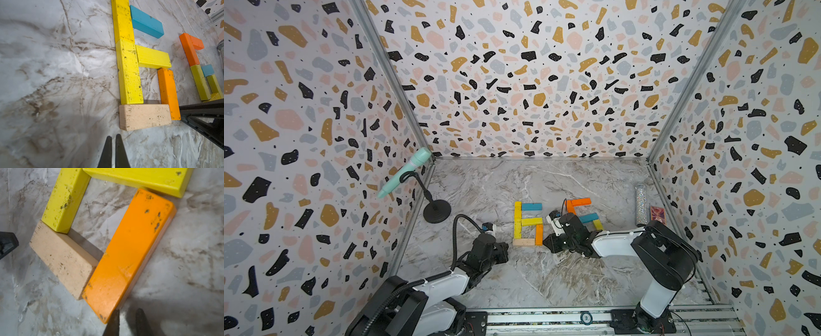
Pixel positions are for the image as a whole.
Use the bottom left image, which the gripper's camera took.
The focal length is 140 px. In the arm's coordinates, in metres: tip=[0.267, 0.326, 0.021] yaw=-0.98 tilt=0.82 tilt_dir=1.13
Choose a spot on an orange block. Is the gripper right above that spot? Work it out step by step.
Orange block: at (130, 252)
Where the gripper would land: (133, 315)
Gap right in the image ≈ 0.005 m (measured parallel to the ground, though from here the point appears left of the landing spot)
Gap up in the image ≈ 0.040 m
Image right, in the arm's axes = (cos(yaw), sin(yaw)) = (cos(-0.98), sin(-0.98)) = (0.557, -0.830)
Image up, in the arm's axes = (-sin(yaw), cos(yaw)) = (0.830, 0.557)
Move = gap right × image right + gap up × image up = 0.005 × (0.557, -0.830) + 0.040 × (0.830, 0.557) = (0.036, 0.018) m
Target = tip + move = (0.267, 0.326) + (0.036, 0.018) = (0.303, 0.344) m
Length of the move = √(0.036² + 0.018²) = 0.040 m
Lined up (within 0.02 m)? 0.040 ≥ 0.02, so no
